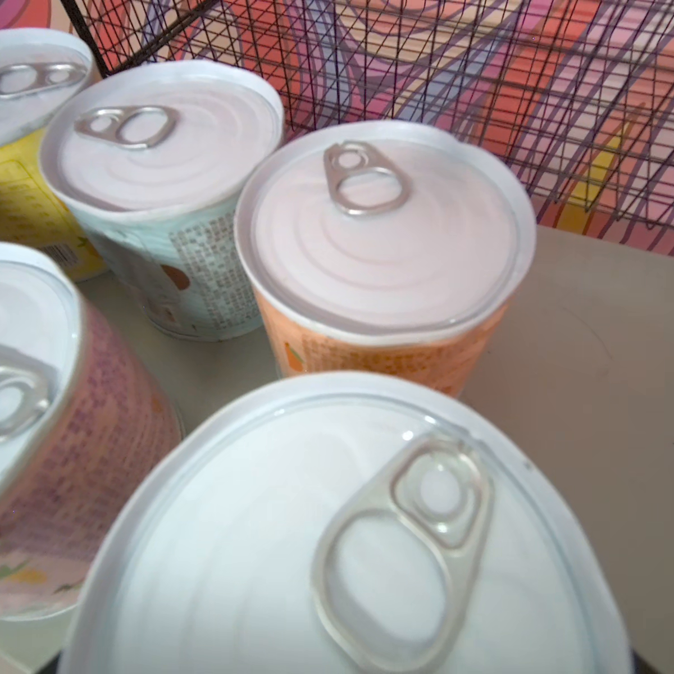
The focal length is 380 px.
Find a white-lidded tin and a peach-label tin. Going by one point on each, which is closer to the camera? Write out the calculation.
White-lidded tin: at (345, 532), depth ≈ 6.1 cm
Peach-label tin: at (386, 218), depth ≈ 9.8 cm
Depths: 6.1 < 9.8
Answer: white-lidded tin
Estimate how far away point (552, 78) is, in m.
0.293
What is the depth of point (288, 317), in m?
0.083
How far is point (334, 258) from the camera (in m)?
0.092
